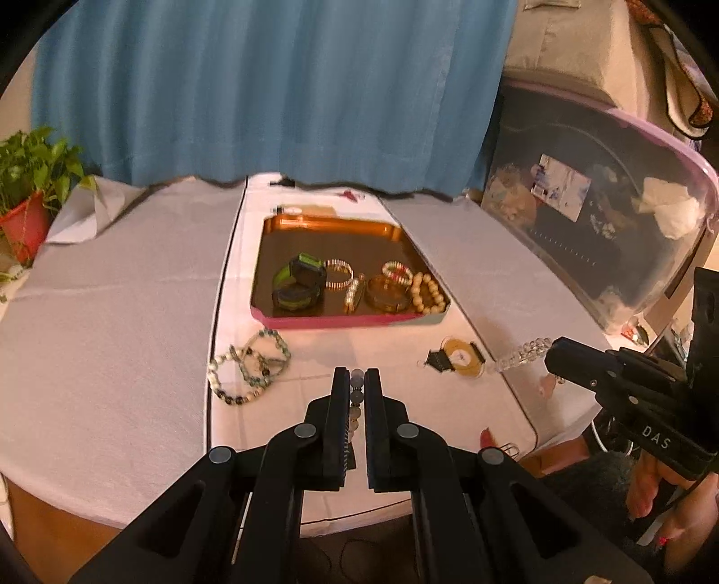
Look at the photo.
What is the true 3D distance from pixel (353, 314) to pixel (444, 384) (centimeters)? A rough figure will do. 13 cm
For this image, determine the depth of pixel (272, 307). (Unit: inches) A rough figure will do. 12 in
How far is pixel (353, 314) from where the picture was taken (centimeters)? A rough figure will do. 33 cm
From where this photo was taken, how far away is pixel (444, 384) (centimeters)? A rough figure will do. 28 cm
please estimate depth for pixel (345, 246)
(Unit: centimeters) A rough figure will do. 46 cm
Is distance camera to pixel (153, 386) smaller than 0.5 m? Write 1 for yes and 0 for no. 1
